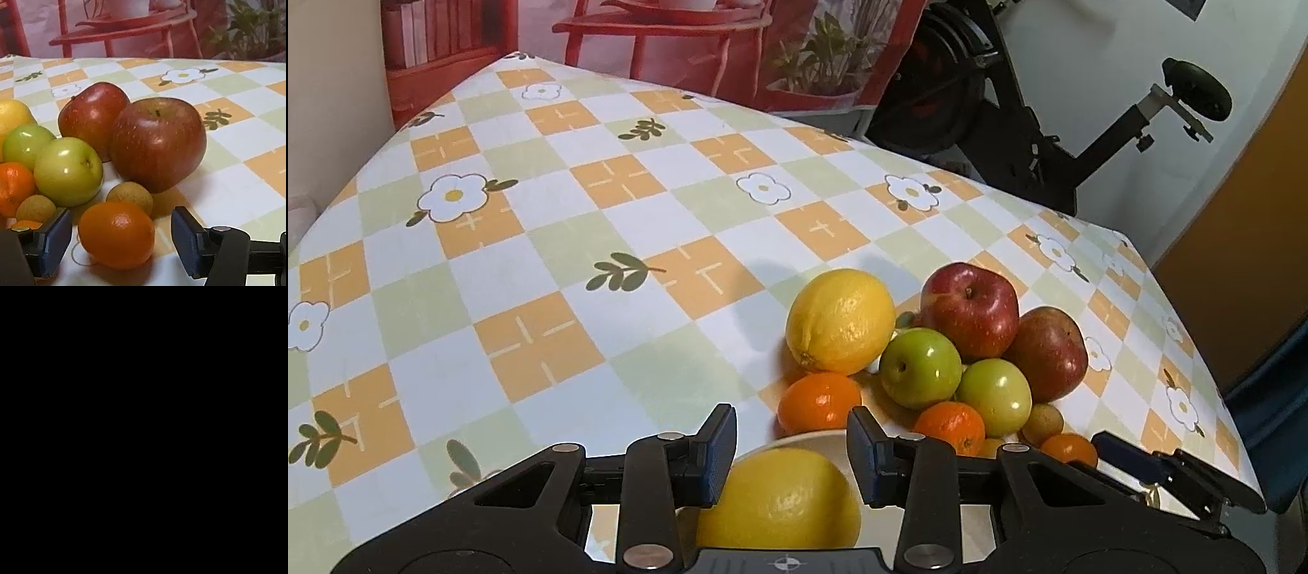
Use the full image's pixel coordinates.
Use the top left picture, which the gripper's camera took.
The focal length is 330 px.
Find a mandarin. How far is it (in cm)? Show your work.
Pixel: (116, 235)
Edges: (79, 235), (155, 235)
Size in the image = 155 − 79 = 76 px
Physical size ≈ 3.6 cm
Depth = focal length × physical size / size in the image = 330 × 3.6 / 76 = 15.6 cm
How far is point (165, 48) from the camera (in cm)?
100.1
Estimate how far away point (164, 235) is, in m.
0.187
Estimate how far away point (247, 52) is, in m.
1.074
